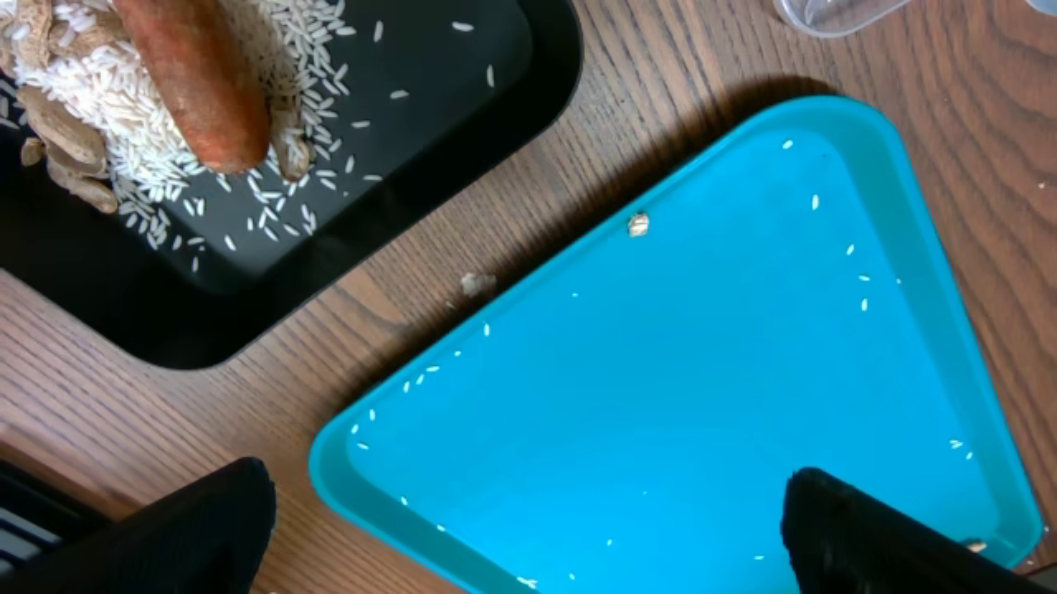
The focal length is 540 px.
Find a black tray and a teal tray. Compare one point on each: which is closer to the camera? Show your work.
Black tray: at (177, 315), depth ≈ 20.6 cm
Teal tray: at (724, 352), depth ≈ 26.3 cm
Compare the depths: 20.6 < 26.3
Answer: black tray
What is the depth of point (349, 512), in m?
0.272
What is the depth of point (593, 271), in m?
0.232
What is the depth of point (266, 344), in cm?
23.8
